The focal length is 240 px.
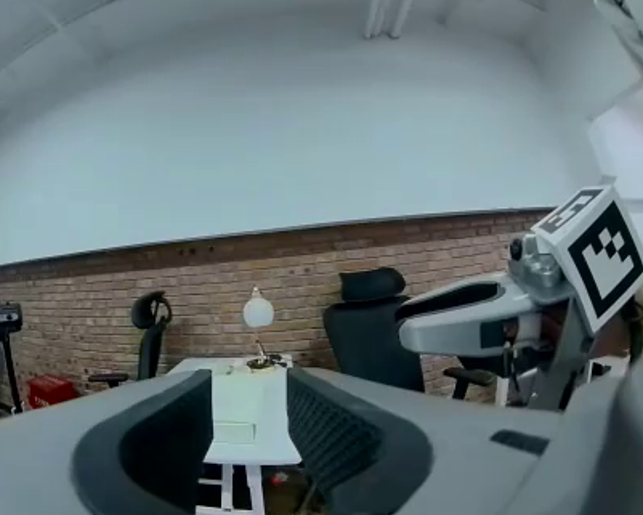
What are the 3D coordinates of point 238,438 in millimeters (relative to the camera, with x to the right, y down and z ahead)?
(-180, 456, 492)

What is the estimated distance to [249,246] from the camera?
127.9cm

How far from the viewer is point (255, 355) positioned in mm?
1236

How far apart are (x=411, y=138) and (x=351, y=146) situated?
0.37 metres

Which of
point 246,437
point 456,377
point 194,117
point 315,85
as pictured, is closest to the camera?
point 246,437

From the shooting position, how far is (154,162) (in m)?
1.09

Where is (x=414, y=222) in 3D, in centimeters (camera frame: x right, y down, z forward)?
(55.0, -20.2, 143.6)

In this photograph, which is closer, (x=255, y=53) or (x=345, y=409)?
(x=345, y=409)

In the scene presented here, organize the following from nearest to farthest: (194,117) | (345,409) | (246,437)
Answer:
(345,409)
(246,437)
(194,117)

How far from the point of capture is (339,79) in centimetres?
130.0

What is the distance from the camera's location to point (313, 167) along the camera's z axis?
1.23 metres

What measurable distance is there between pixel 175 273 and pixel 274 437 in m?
1.05

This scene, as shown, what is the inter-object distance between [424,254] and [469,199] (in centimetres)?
41.3

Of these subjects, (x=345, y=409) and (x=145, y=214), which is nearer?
(x=345, y=409)

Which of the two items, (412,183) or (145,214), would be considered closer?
(145,214)

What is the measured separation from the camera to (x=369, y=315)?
1.16 meters

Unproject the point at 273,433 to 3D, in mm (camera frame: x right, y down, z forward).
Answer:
(-100, 461, 540)

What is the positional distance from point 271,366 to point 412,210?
1.05 meters

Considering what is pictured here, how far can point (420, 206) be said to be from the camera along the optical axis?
130.8cm

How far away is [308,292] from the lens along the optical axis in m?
1.31

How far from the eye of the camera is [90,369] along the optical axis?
40.68 inches

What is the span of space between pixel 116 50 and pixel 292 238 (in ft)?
6.82

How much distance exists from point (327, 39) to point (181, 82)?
3.332ft
